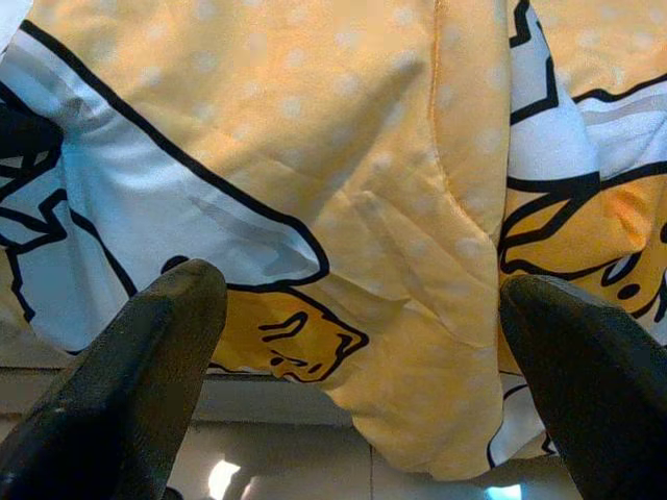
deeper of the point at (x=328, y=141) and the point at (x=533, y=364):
The point at (x=328, y=141).
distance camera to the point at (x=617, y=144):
0.21 m.
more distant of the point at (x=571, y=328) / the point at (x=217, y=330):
The point at (x=217, y=330).
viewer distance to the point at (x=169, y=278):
0.09 m.
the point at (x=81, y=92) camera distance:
0.21 m.
